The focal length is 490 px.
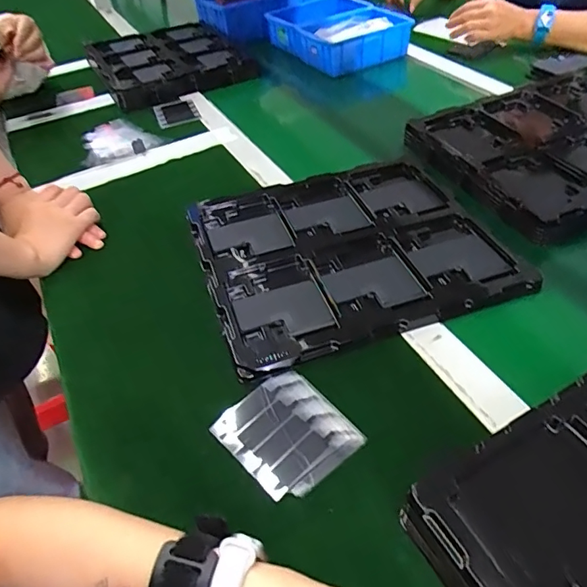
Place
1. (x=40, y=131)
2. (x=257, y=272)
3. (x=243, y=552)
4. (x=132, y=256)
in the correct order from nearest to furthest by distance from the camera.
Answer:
1. (x=243, y=552)
2. (x=257, y=272)
3. (x=132, y=256)
4. (x=40, y=131)

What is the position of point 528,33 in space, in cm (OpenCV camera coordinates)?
(45.2, -50.0, 93.5)

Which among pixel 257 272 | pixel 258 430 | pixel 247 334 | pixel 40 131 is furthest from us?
pixel 40 131

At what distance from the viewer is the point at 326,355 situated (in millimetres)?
455

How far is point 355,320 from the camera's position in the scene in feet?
1.565

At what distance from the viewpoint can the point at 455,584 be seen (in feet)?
1.027

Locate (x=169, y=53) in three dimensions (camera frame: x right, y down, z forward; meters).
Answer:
(-0.247, -0.478, 0.967)

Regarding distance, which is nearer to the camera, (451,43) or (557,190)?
(557,190)

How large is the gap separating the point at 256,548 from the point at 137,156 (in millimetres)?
626

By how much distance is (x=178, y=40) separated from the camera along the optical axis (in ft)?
3.263

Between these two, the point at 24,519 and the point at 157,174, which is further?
the point at 157,174

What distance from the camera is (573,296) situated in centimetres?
57.4

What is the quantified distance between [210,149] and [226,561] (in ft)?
1.988

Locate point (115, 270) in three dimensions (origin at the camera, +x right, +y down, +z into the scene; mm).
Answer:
(-217, -28, 591)

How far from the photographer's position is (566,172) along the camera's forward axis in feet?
1.994

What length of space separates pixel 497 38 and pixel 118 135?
29.14 inches

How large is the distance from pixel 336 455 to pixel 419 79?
33.96 inches

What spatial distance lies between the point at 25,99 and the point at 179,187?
1.474 feet

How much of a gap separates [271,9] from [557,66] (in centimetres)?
58.5

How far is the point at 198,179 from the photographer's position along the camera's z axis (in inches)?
27.58

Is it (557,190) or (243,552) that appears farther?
(557,190)

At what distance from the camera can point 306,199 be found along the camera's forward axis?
63.5 cm

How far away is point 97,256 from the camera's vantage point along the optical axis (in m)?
0.606
